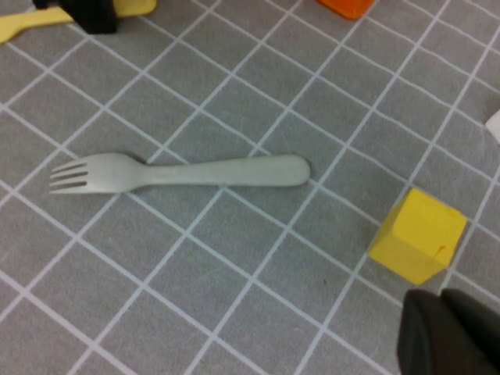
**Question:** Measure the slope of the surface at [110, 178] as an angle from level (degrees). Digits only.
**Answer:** 11

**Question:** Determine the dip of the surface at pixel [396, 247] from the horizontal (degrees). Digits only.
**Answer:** 88

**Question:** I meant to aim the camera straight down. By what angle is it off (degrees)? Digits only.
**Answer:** 28

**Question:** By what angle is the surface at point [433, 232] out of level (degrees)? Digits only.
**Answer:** 2

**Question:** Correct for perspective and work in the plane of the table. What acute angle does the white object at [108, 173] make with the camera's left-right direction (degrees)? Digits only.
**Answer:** 6

